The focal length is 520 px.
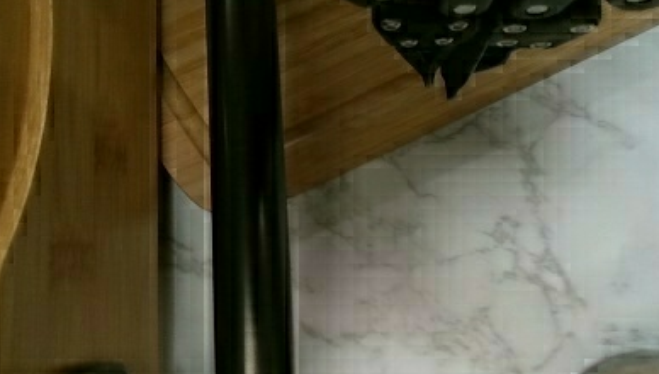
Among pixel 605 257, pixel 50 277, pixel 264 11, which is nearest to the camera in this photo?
pixel 50 277

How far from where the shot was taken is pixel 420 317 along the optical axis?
0.227 metres

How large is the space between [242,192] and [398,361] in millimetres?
116

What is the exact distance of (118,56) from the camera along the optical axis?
7.55 inches

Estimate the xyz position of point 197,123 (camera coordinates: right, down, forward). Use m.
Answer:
(-0.058, -0.028, 0.231)

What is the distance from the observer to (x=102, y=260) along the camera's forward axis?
17.1 centimetres

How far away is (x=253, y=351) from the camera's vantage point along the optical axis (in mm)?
144

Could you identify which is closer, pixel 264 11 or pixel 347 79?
pixel 264 11

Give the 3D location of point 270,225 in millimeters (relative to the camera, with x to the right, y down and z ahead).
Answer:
(-17, 11, 153)

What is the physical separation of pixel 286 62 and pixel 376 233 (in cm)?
8.7

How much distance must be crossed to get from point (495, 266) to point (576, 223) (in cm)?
4.0

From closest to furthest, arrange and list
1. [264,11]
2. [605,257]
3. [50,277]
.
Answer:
1. [50,277]
2. [264,11]
3. [605,257]

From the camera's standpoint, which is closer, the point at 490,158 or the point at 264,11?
the point at 264,11

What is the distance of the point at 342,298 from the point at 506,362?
0.243 ft

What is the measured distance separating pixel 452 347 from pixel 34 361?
15.7 cm

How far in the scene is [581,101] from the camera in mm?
237

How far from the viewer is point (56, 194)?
14.9 centimetres

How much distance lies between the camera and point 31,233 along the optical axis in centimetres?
13.6

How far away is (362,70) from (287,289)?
0.115m

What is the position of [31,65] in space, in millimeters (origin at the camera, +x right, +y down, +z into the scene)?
(-84, -34, 150)

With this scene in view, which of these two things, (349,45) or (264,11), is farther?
(349,45)

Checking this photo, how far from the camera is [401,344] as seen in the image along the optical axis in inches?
8.88

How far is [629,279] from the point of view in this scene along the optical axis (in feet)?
0.731
